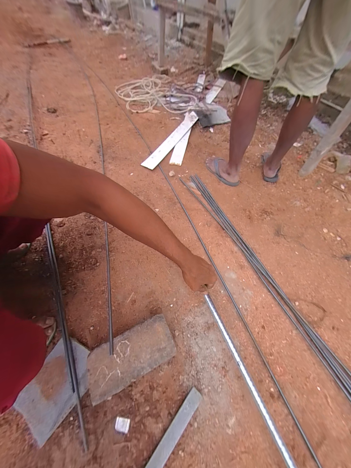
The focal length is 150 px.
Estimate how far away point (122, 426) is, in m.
0.363
